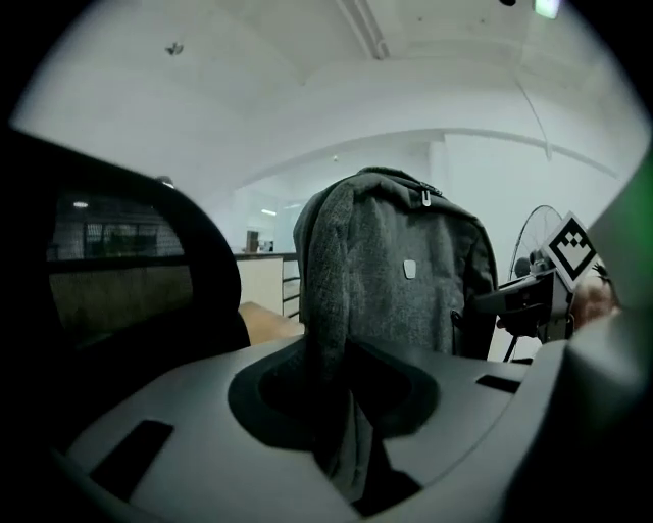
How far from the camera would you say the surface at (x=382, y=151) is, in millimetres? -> About 2835 millimetres from the camera.
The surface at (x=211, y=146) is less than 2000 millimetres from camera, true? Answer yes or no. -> No
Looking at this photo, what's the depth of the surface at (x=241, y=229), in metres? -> About 3.305 metres from the camera.
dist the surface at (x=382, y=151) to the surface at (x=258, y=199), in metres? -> About 3.317 metres.
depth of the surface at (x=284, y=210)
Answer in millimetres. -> I'd say 4331 millimetres.
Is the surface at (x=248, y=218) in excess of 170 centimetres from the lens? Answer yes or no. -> Yes
